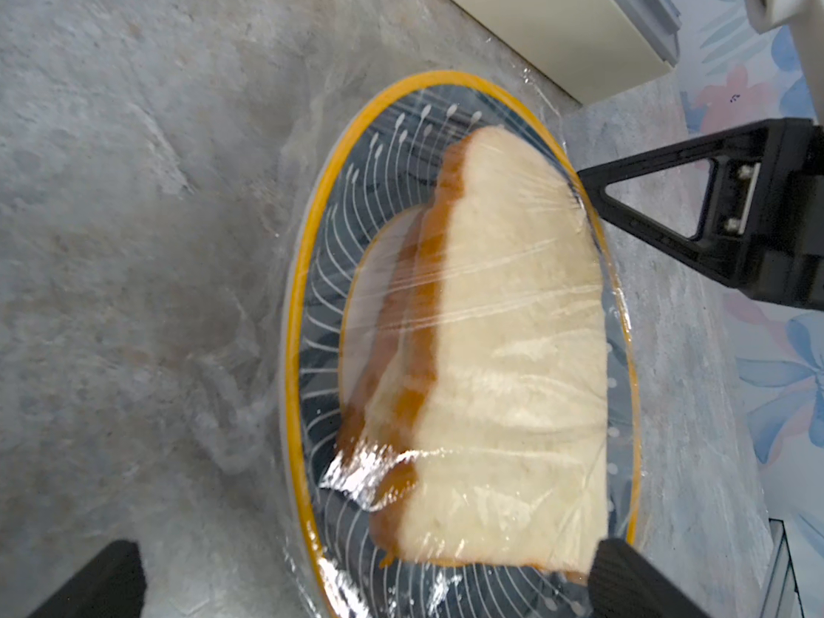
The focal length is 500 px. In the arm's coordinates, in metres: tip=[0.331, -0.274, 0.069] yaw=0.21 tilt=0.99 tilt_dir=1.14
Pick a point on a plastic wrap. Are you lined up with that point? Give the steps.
Plastic wrap: at (509, 361)
Where the gripper would land, going straight down: (303, 537)
Error right in the image ≈ 0.067 m
Error up in the image ≈ 0.040 m
Image right, in the arm's axes = (cos(yaw), sin(yaw)) = (cos(0.21), sin(0.21)) = (0.978, 0.208)
Image up, in the arm's axes = (-sin(yaw), cos(yaw)) = (-0.208, 0.978)
Move = error right × image right + error up × image up = 0.067 × (0.978, 0.208) + 0.040 × (-0.208, 0.978) = (0.057, 0.053) m
Target = tip + move = (0.331, -0.274) + (0.057, 0.053) = (0.388, -0.221) m
Distance to move = √(0.057² + 0.053²) = 0.078 m
Lined up (within 0.02 m)? 0.078 ≥ 0.02, so no
